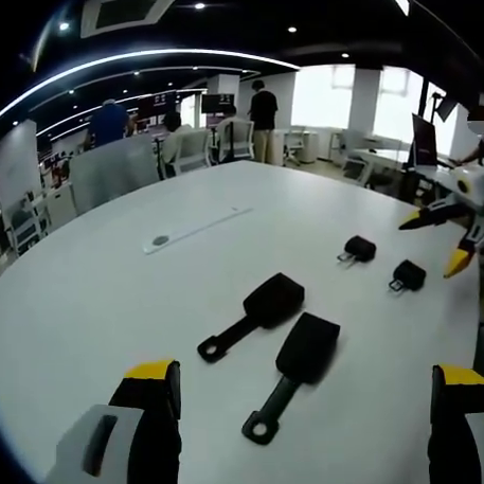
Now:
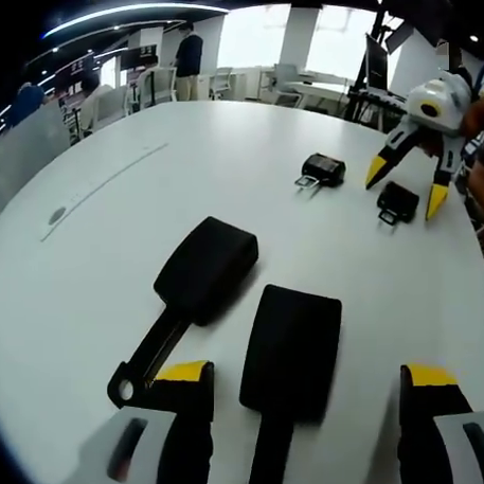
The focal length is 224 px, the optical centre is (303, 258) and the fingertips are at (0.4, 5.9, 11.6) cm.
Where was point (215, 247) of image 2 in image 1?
[281, 289]
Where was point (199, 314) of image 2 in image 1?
[266, 321]
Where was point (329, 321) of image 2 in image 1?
[331, 333]
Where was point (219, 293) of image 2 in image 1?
[279, 313]
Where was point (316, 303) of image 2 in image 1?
[327, 324]
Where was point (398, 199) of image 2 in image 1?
[408, 273]
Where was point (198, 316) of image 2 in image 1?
[265, 322]
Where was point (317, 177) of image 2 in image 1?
[354, 254]
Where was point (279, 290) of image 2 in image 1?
[309, 316]
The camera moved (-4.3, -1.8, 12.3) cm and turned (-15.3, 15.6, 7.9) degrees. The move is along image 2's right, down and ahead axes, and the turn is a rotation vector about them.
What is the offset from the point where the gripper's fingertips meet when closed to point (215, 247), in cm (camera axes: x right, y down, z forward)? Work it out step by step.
Same point in image 1: (281, 289)
Lens distortion: too large to triangulate
Depth ~ 14.7 cm
Right of the camera ~ -6.1 cm
Down from the camera ~ -0.8 cm
From the fingertips = (right, down, depth) - fingertips = (-6.1, -0.8, 14.7) - (0.4, 5.9, 11.6) = (-6.5, -6.7, 3.1) cm
Would the fingertips close on that exact spot? no
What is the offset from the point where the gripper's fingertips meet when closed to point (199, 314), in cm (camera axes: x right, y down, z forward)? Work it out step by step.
Same point in image 1: (266, 321)
Lens distortion: large, but it has little effect on this depth
Corrected for the turn = (266, 321) rotated by (15.3, -15.6, -7.9) degrees = (207, 271)
Disparity in y = 271 - 314 = -43 px
Pixels from centre = 271 - 258 = 13 px
Depth = (focal length * move down - pixels from centre * move ahead) / disparity = (224 * (-1.8) - 13 * 12.3) / (-43) = (-403.2 - 159.9) / (-43) = -563.1 / (-43) = 13.1 cm
Right of the camera ~ -6.7 cm
Down from the camera ~ 3.6 cm
From the fingertips = (right, down, depth) - fingertips = (-6.7, 3.6, 13.1) - (0.4, 5.9, 11.6) = (-7.1, -2.3, 1.5) cm
Would the fingertips close on that exact spot? no
